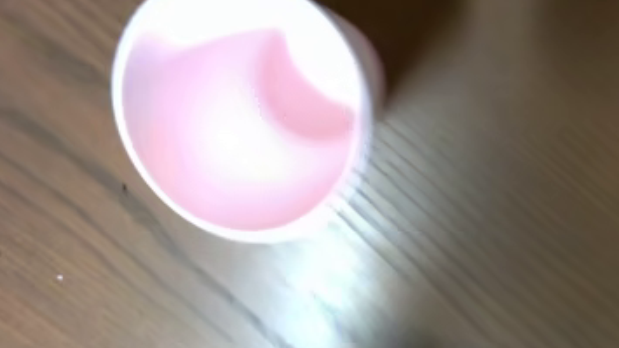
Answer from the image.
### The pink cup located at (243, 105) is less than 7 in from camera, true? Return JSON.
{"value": false}

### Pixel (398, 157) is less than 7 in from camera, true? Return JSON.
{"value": false}

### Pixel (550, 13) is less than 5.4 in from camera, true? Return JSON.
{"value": false}

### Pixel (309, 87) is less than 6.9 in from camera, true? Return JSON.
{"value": false}

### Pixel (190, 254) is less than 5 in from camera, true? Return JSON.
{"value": false}

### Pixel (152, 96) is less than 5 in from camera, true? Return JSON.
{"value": false}

